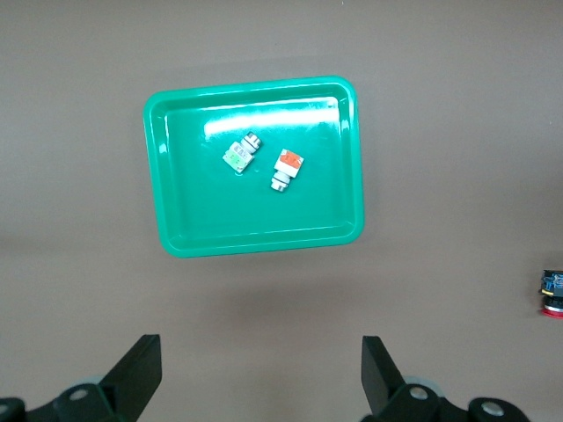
Give me the range from the camera to the green tray at (215, 210).
[A] 57.3 cm [B] 119.4 cm

A

Verify: width of the green tray at (215, 210) > 20 cm?
[A] Yes [B] No

A

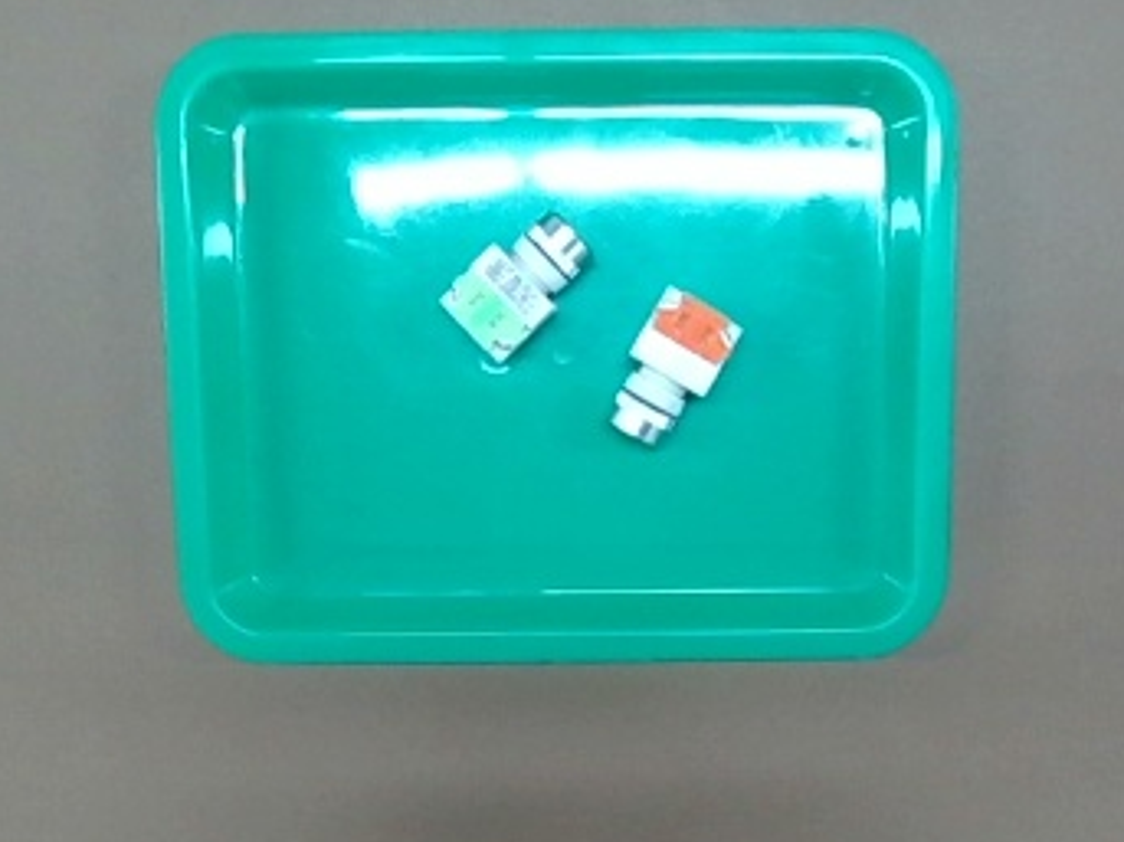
Give me the range from the camera to the green tray at (391, 493).
[A] 57.1 cm [B] 113.7 cm [C] 28.7 cm

A

